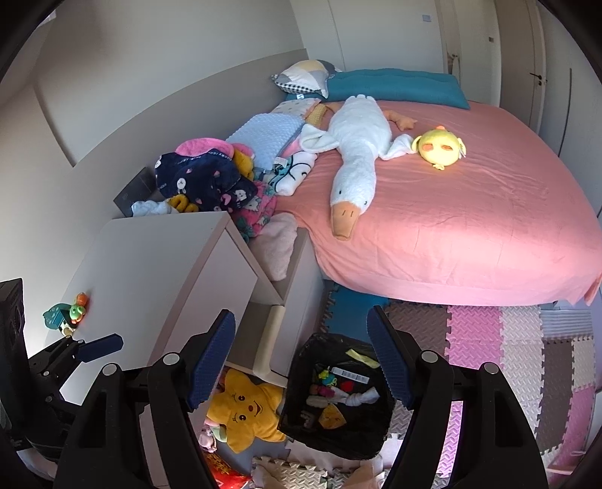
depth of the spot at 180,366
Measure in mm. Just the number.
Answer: 68
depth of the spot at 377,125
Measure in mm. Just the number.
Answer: 794
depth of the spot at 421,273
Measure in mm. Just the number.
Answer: 729
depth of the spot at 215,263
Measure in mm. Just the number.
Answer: 347
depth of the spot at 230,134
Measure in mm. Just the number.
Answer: 1030
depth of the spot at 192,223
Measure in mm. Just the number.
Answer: 366
